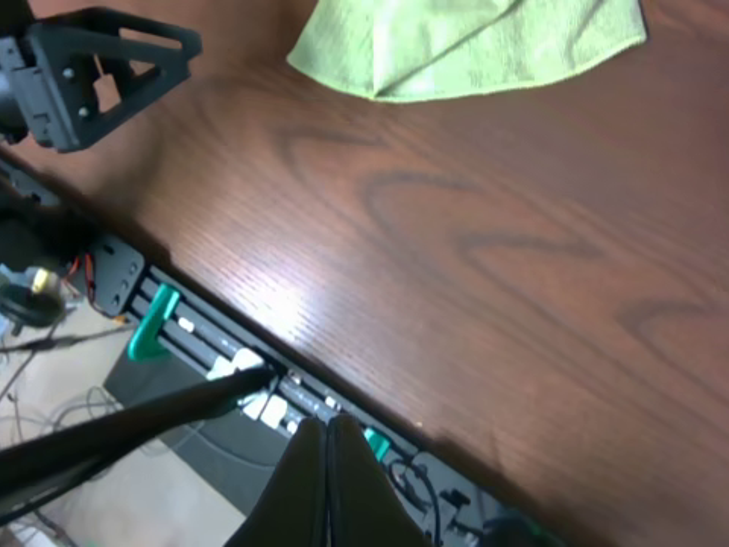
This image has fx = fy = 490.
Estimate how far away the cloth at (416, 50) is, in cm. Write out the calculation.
True size ≈ 28.0 cm
Edges: (292, 50), (620, 50)
Apparent size = 620 - 292 = 328 px
Depth = focal length · true size / apparent size = 490 · 28.0 / 328 = 41.8 cm
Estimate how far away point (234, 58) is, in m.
0.492
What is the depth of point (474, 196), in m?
0.417
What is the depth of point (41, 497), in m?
0.210
